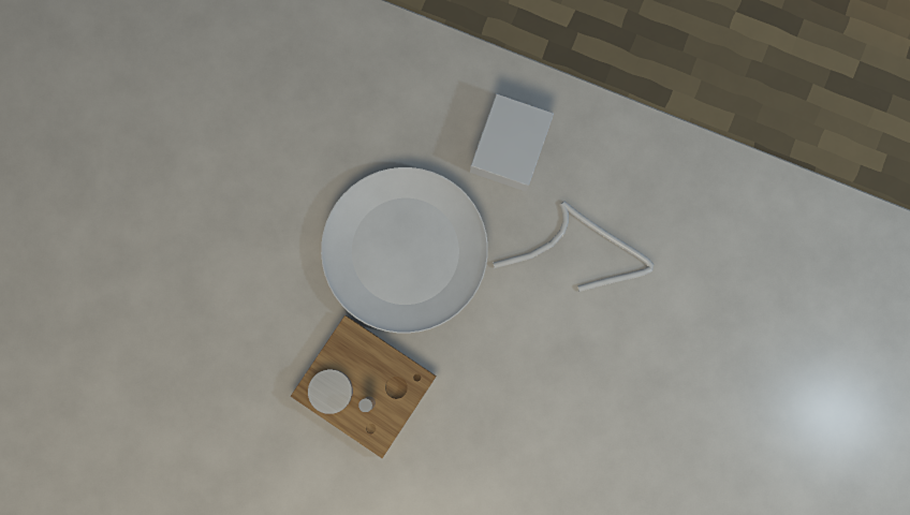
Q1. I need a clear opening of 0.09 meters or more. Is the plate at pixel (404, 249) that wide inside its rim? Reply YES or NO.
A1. YES.

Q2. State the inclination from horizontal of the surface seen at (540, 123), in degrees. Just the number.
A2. 0

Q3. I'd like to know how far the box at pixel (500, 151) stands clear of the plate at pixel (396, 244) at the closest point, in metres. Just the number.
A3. 0.02

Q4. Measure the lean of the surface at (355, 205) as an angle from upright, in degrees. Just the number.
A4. 64

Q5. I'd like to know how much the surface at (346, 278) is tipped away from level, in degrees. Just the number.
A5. 24

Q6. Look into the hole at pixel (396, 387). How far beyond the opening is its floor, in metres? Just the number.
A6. 0.01

